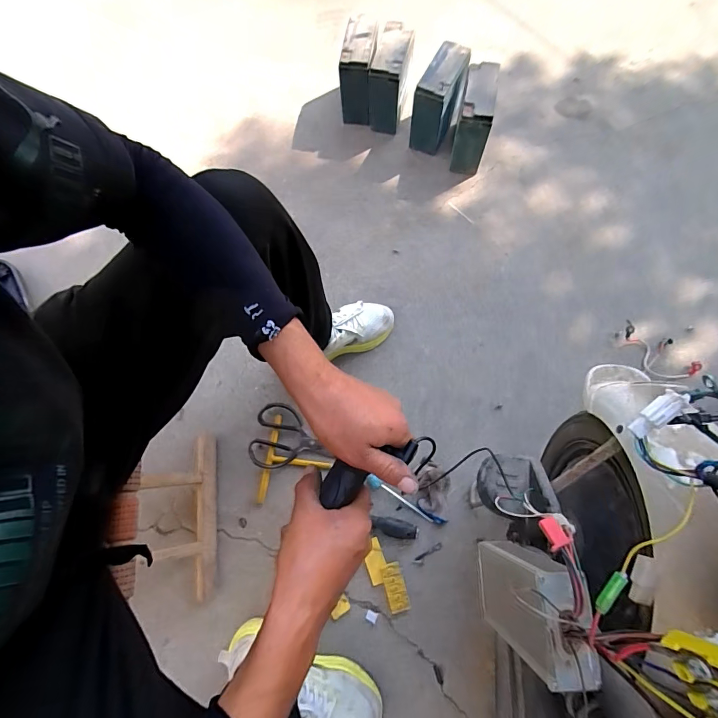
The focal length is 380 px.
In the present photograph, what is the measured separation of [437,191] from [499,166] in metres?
0.20

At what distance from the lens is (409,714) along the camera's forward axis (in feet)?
2.12

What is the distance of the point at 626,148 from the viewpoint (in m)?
1.03

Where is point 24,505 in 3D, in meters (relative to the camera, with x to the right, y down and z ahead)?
(-0.241, 0.106, 0.274)

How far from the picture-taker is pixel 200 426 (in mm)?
818

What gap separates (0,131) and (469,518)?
0.80 meters

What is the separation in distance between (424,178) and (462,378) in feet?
1.81

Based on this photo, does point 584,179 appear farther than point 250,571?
Yes

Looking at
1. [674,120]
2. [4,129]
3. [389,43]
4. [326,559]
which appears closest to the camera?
[4,129]

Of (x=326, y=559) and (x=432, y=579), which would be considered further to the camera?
(x=432, y=579)

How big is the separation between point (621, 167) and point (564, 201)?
20.1 centimetres

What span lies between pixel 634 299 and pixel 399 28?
868mm

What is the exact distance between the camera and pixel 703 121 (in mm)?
1078

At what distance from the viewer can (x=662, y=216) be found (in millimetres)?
948

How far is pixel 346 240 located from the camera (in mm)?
949

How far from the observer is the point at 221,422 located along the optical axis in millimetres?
820

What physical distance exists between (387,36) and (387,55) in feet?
0.19

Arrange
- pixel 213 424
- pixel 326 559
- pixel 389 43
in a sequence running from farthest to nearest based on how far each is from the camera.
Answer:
pixel 389 43 → pixel 213 424 → pixel 326 559

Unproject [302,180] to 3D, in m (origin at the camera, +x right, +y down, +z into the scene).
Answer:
(-0.151, -0.478, 1.018)

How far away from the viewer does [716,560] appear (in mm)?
314

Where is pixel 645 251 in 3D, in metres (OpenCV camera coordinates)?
(0.686, -0.258, 0.912)

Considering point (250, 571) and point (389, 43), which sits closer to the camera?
point (250, 571)

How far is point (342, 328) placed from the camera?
2.552ft
